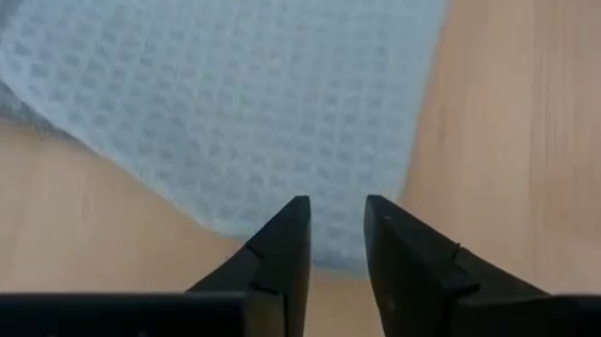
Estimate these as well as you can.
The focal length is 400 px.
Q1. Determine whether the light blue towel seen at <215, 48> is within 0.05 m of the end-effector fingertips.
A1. no

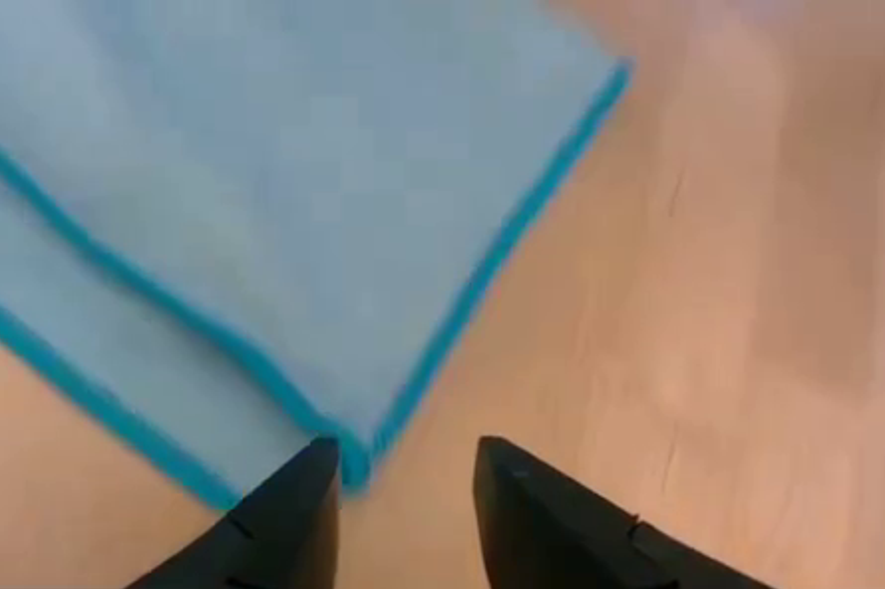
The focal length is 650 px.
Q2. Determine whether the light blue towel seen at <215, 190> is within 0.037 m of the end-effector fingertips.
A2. no

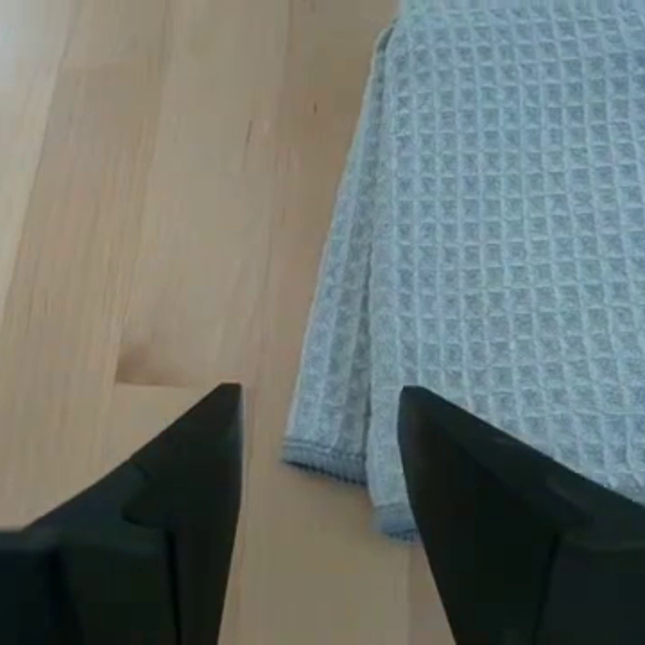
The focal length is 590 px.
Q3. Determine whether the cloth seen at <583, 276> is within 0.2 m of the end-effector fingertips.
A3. yes

